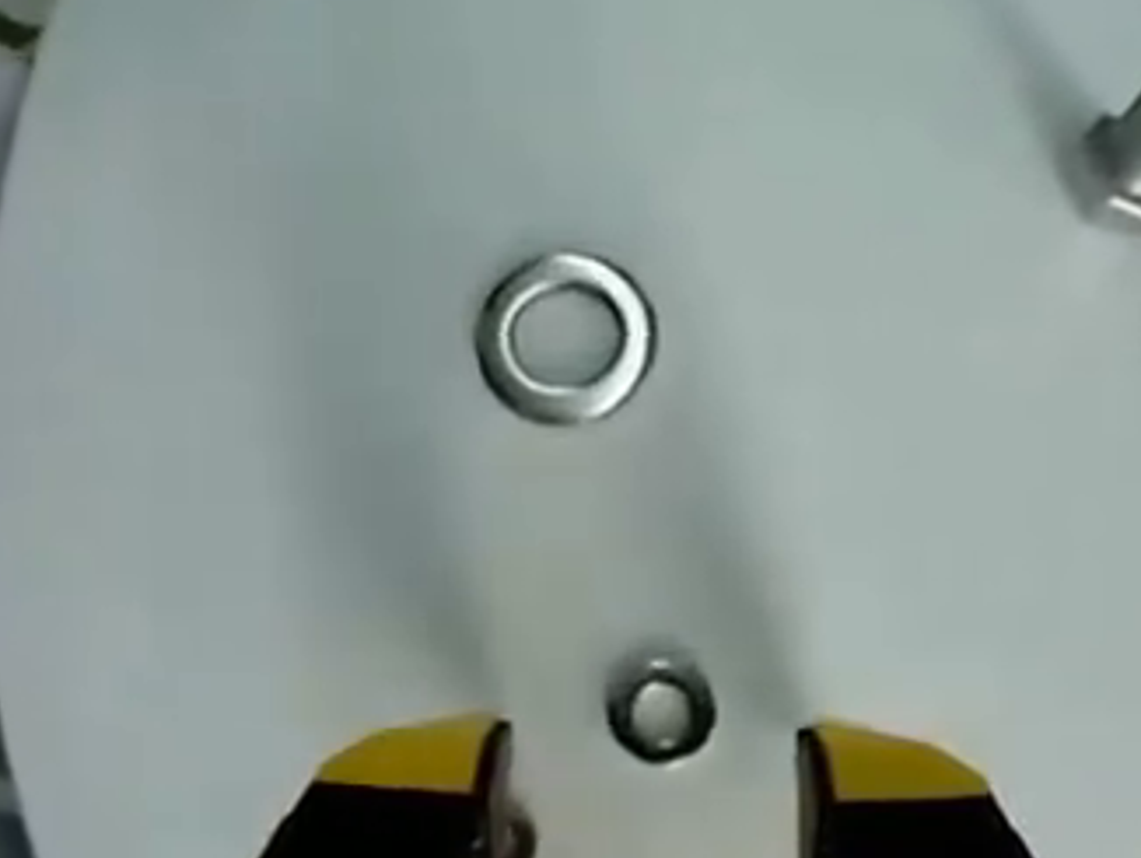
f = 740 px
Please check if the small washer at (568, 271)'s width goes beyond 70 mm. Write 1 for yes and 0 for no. 0
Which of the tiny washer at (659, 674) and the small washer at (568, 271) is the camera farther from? small washer
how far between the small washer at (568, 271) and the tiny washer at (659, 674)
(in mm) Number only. 79
